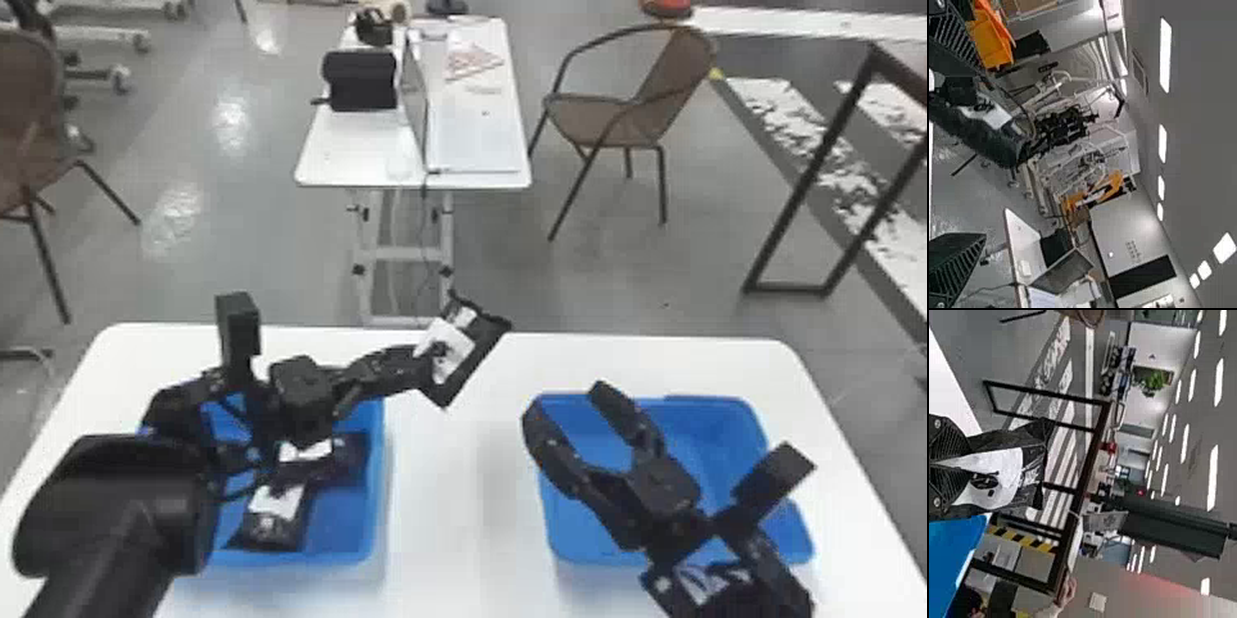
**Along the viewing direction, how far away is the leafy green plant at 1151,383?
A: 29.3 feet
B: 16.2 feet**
A

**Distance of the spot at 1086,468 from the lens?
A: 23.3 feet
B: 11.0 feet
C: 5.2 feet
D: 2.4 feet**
C

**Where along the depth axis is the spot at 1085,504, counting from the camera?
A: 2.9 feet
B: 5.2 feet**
B

